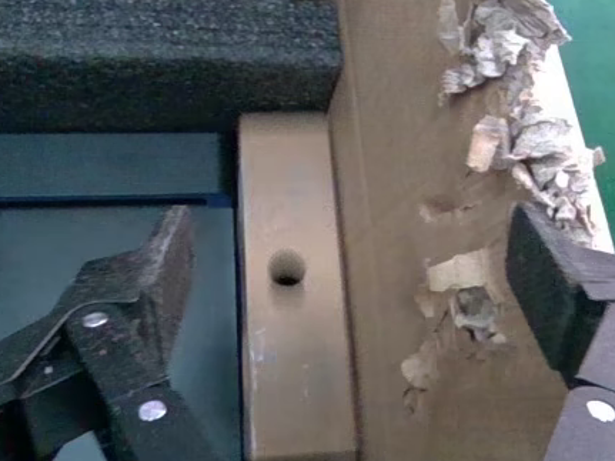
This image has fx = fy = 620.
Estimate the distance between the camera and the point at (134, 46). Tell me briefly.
About 28.6 centimeters from the camera.

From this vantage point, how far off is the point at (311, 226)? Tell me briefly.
31.4 centimeters from the camera.

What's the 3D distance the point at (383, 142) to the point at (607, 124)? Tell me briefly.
I get 87.1 centimeters.

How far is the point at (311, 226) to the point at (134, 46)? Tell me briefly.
I'd say 12.0 centimeters.

